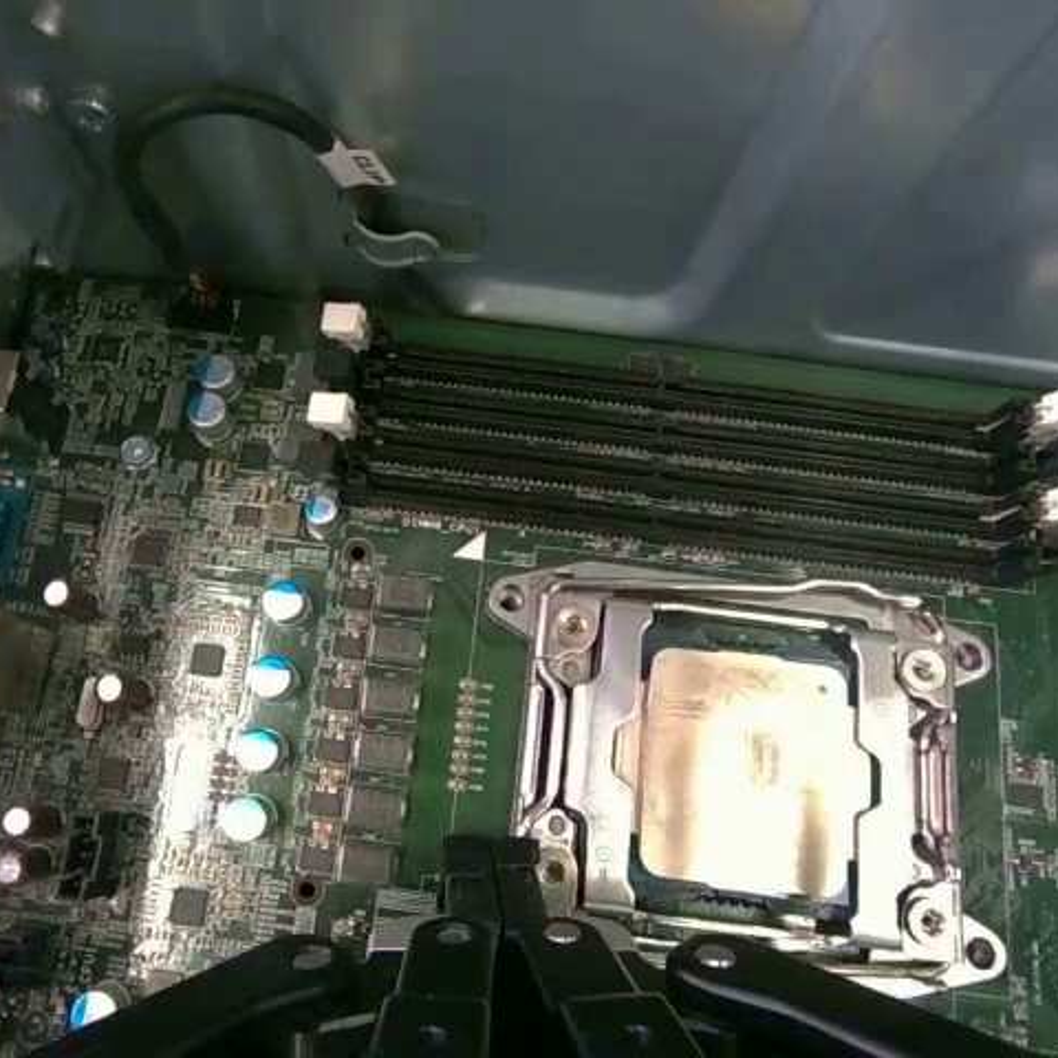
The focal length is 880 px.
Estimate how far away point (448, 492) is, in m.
0.182
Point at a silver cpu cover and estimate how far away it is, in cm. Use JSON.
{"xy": [737, 765], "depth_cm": 16.3}
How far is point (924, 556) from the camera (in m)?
0.180
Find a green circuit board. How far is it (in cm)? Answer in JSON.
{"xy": [184, 538], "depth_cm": 18.1}
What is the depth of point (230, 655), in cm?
17.4
